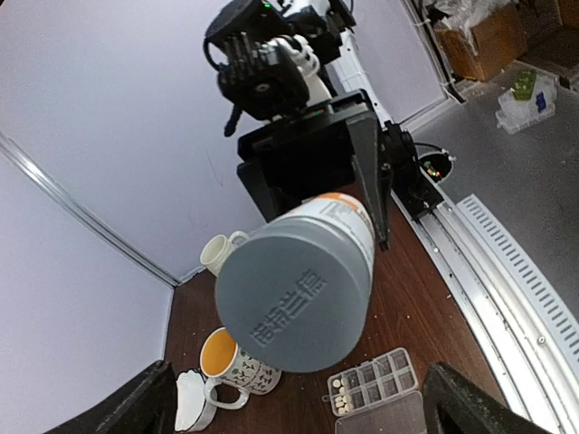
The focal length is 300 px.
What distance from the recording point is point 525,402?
248mm

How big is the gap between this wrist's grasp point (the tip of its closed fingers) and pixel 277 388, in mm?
446

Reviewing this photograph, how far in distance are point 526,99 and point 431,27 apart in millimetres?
290

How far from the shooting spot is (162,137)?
682mm

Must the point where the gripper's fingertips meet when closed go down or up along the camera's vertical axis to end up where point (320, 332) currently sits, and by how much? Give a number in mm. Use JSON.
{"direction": "up", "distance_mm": 19}

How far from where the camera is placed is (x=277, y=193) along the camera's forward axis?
20.9cm

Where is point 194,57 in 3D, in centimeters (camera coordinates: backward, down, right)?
(-57.6, -37.3, -22.9)

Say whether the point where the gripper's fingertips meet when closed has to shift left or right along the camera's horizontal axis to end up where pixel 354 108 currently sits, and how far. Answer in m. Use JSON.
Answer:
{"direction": "right", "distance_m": 0.035}

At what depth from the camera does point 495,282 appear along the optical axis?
1.202 ft

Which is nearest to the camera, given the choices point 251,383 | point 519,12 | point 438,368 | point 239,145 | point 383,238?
point 438,368

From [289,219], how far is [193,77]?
2.103 ft

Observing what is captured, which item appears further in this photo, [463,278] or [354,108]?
[463,278]

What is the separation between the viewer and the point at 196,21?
528mm

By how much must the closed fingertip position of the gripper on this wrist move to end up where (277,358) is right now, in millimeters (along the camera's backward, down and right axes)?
(-7, -7, -8)

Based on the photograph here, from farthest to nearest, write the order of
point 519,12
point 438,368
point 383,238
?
1. point 519,12
2. point 383,238
3. point 438,368

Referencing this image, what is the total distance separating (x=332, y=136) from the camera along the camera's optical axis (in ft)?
0.63

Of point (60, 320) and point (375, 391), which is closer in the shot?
point (375, 391)

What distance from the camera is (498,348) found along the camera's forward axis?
31.2 cm

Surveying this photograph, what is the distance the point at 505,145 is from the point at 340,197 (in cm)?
52.2

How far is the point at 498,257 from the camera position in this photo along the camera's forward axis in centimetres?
38.4

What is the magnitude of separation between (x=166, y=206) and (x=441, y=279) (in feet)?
2.34

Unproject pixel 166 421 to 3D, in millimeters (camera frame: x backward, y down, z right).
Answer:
(-85, 69, -46)

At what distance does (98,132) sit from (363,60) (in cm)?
67.9

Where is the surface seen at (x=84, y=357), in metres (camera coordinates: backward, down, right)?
(-0.553, 0.311, -0.504)

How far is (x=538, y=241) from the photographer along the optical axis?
1.155 feet

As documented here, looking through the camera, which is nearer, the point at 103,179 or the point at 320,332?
the point at 320,332

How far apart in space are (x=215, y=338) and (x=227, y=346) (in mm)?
28
